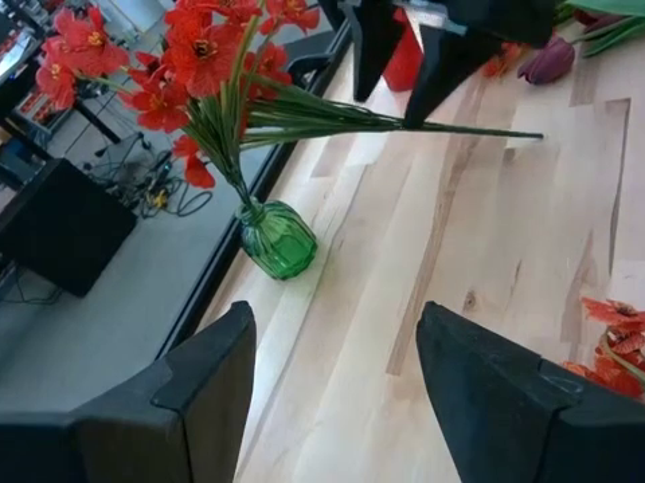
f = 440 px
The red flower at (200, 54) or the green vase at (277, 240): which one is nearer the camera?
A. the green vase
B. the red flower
B. the red flower

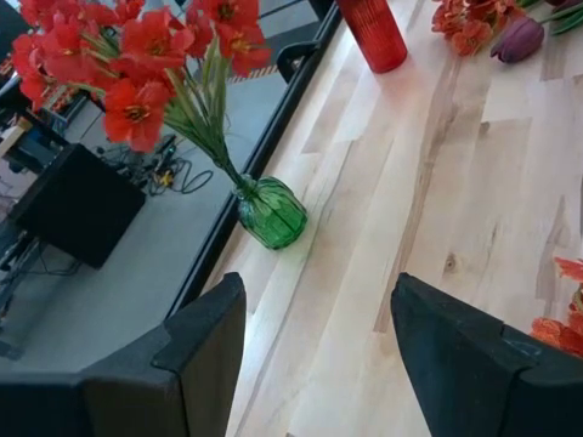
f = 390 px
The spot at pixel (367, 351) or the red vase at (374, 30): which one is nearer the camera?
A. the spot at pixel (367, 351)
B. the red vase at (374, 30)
A. the spot at pixel (367, 351)

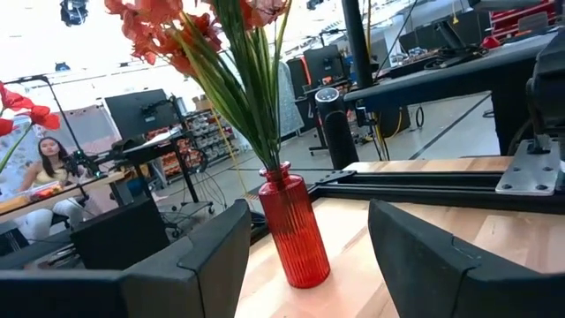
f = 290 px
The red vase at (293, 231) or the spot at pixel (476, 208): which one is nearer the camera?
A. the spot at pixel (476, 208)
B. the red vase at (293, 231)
B. the red vase at (293, 231)

